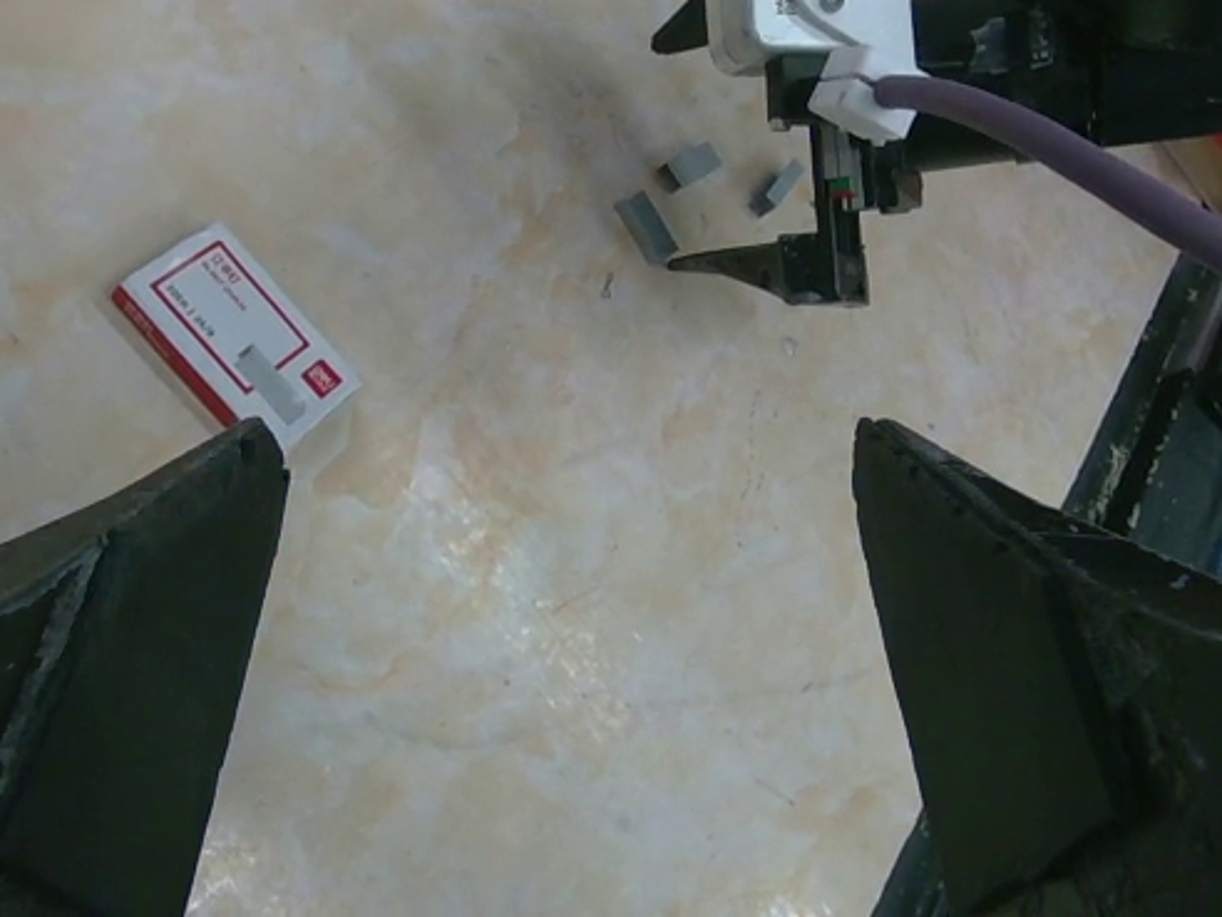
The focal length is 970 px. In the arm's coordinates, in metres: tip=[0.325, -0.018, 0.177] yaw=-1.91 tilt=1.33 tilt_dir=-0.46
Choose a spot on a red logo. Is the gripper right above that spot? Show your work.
Red logo: at (321, 381)
Spot straight below the gripper: (323, 597)
Error right in the picture ≈ -0.011 m
Error up in the picture ≈ 0.062 m
Picture right, in the arm's axes = (cos(yaw), sin(yaw)) = (cos(-1.91), sin(-1.91)) = (-0.333, -0.943)
Picture up, in the arm's axes = (-sin(yaw), cos(yaw)) = (0.943, -0.333)
Move = error right × picture right + error up × picture up = -0.011 × (-0.333, -0.943) + 0.062 × (0.943, -0.333) = (0.062, -0.010) m
Goal = tip + move = (0.325, -0.018) + (0.062, -0.010) = (0.387, -0.028) m
Distance to move = √(0.062² + (-0.010)²) = 0.063 m
Lined up (within 0.02 m)? 0.063 ≥ 0.02, so no
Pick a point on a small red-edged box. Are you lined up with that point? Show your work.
Small red-edged box: at (207, 306)
Spot straight below the gripper: (323, 597)
Error right in the picture ≈ -0.048 m
Error up in the picture ≈ 0.078 m
Picture right, in the arm's axes = (cos(yaw), sin(yaw)) = (cos(-1.91), sin(-1.91)) = (-0.333, -0.943)
Picture up, in the arm's axes = (-sin(yaw), cos(yaw)) = (0.943, -0.333)
Move = error right × picture right + error up × picture up = -0.048 × (-0.333, -0.943) + 0.078 × (0.943, -0.333) = (0.090, 0.019) m
Goal = tip + move = (0.325, -0.018) + (0.090, 0.019) = (0.415, 0.001) m
Distance to move = √(0.090² + 0.019²) = 0.092 m
Lined up (within 0.02 m)? 0.092 ≥ 0.02, so no
